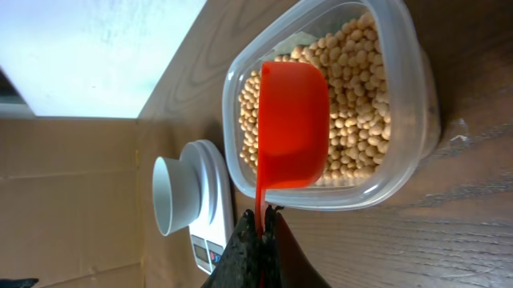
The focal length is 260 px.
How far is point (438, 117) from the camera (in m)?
0.15
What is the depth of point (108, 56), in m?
0.60
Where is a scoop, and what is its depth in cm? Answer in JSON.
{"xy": [294, 103], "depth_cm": 10.6}
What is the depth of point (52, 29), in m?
0.49
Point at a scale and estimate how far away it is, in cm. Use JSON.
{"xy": [211, 229], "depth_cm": 39.4}
